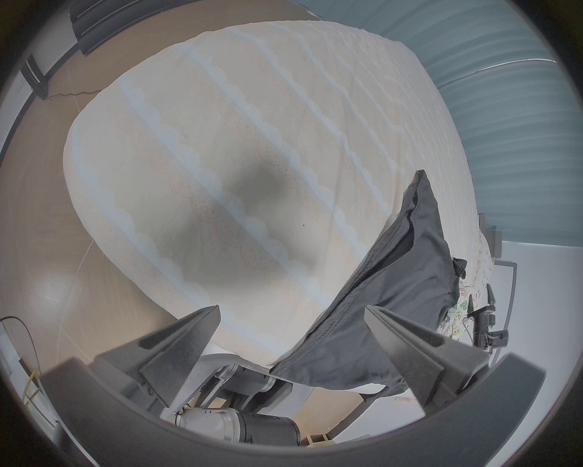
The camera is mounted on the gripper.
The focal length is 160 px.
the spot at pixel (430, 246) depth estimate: 26.3 cm
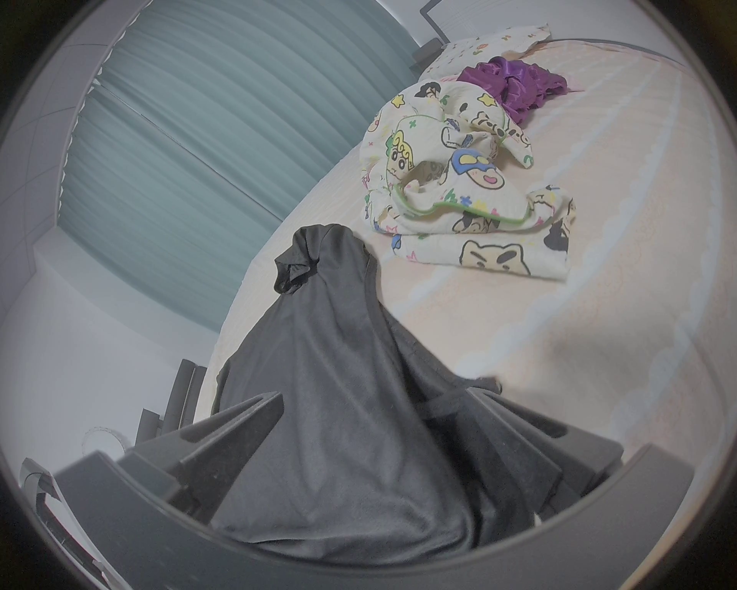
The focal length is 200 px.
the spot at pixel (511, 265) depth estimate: 10.9 cm
